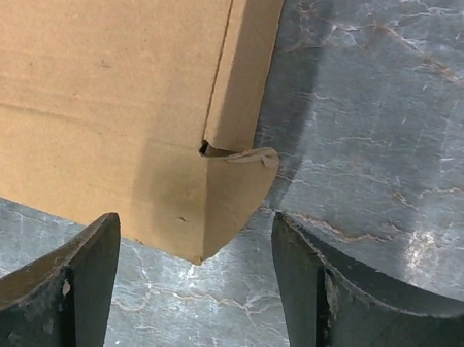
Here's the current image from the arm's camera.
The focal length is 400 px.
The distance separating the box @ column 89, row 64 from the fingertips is eight centimetres.
